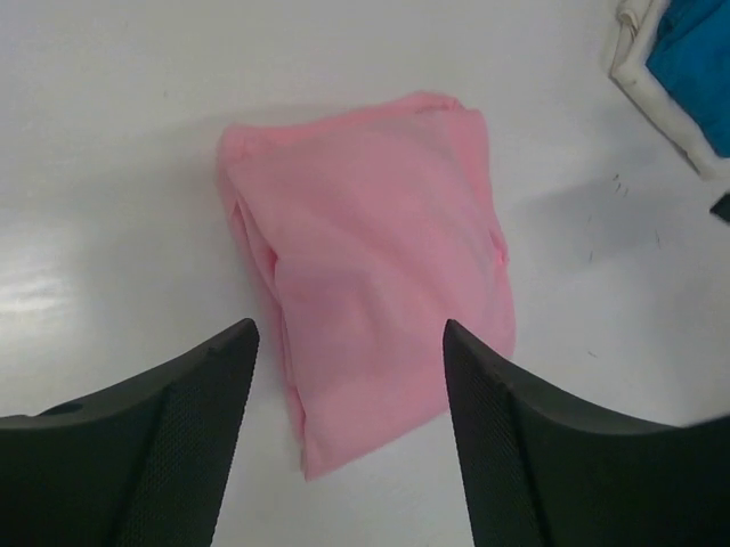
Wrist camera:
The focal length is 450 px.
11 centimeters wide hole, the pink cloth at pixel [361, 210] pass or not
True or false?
False

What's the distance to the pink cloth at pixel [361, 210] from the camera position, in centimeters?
25.1 centimeters

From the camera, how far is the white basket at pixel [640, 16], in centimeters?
42.4 centimeters

